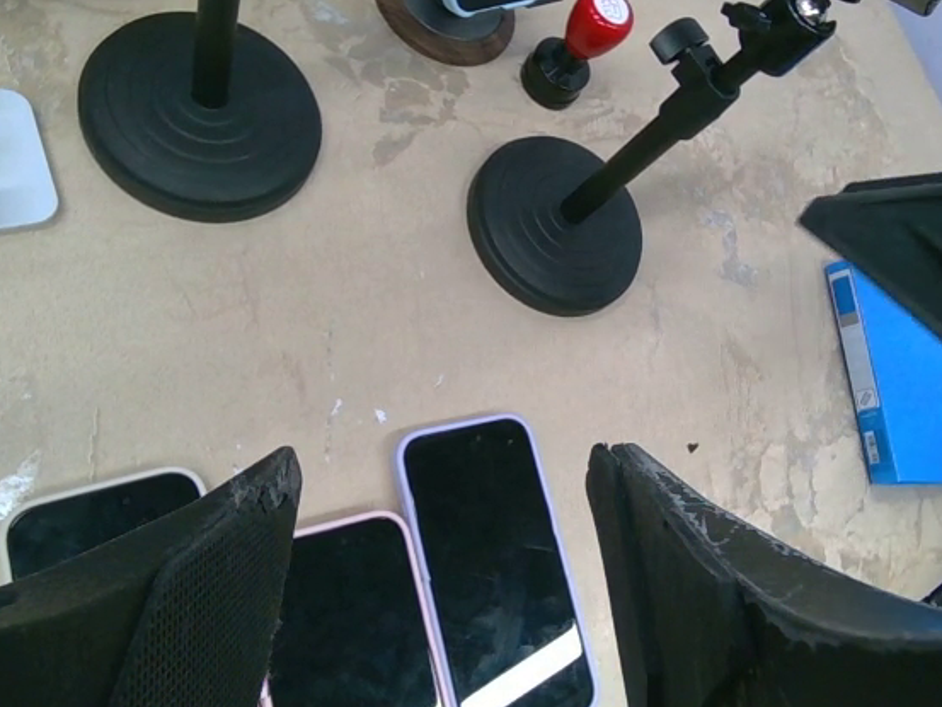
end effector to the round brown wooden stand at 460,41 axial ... 35 cm
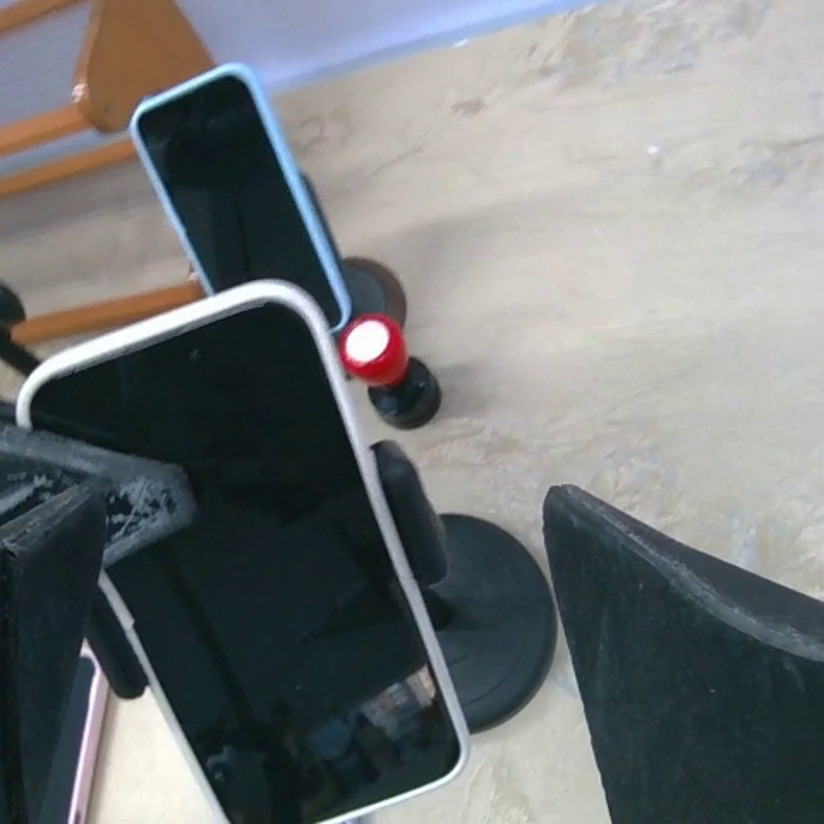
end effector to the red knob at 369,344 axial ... 19 cm
